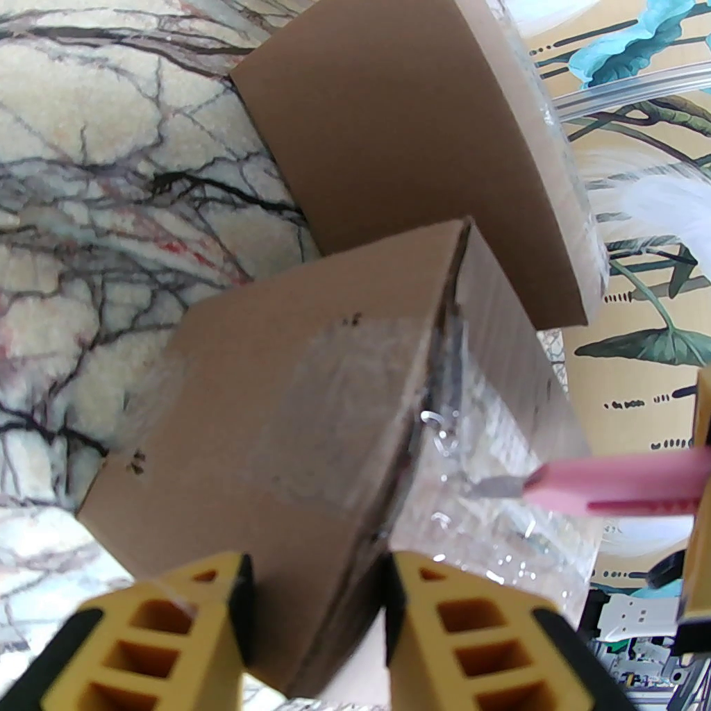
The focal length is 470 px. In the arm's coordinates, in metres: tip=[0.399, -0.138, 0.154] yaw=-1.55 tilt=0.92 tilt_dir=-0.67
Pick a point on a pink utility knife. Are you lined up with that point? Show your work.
Pink utility knife: at (615, 487)
Spot straight below the gripper: (293, 554)
Offset right in the image: about 0.039 m
Offset up in the image: about 0.012 m
Image right, in the arm's axes = (cos(yaw), sin(yaw)) = (cos(-1.55), sin(-1.55)) = (0.021, -1.000)
Image up, in the arm's axes = (-sin(yaw), cos(yaw)) = (1.000, 0.021)
Move = offset right * image right + offset up * image up = 0.039 * (0.021, -1.000) + 0.012 * (1.000, 0.021) = (0.013, -0.039) m
Target = tip + move = (0.399, -0.138) + (0.013, -0.039) = (0.412, -0.177) m
Distance to move = sqrt(0.013^2 + (-0.039)^2) = 0.041 m
Lined up (within 0.02 m)? 0.041 >= 0.02, so no
